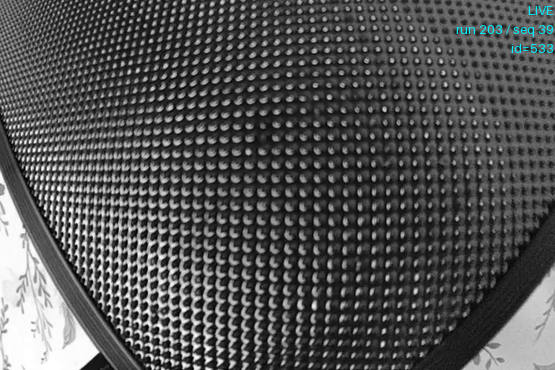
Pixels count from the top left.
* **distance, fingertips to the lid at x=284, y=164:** 0.070 m.
